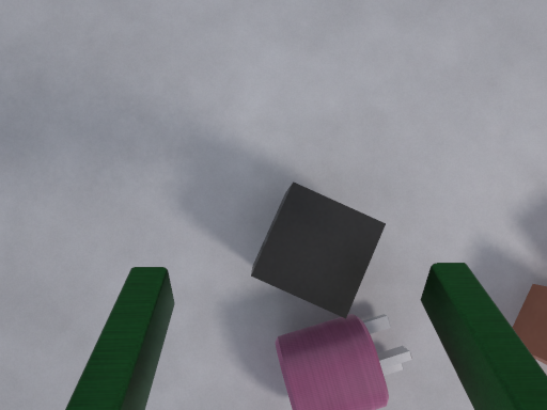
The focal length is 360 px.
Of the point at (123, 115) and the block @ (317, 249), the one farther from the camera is the point at (123, 115).
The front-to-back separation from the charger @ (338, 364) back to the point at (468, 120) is 0.046 metres.
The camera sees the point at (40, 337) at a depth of 0.186 metres.
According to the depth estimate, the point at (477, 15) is 0.209 metres from the camera.
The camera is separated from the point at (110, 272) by 0.190 metres.
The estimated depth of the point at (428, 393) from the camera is 0.192 metres.
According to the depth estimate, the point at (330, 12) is 0.206 metres from the camera.
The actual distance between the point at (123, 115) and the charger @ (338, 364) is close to 0.168 metres.
